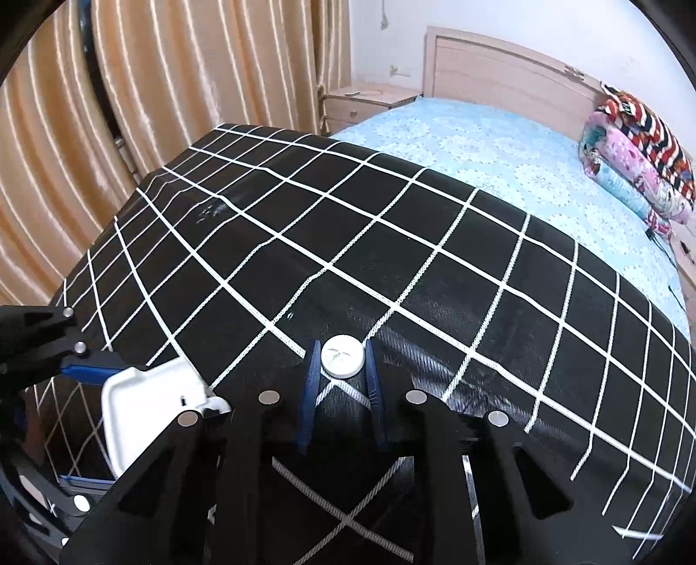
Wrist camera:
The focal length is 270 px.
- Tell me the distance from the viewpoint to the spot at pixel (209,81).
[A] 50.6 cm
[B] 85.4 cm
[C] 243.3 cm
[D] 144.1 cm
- [B]
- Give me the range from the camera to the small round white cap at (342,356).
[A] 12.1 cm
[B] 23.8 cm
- [A]
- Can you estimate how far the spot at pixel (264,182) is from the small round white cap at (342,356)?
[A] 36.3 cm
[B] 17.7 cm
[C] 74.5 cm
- [B]
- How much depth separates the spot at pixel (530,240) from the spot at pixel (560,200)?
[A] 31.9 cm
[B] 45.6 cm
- [B]
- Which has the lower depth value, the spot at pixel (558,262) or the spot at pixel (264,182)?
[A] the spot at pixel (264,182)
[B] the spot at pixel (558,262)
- [B]
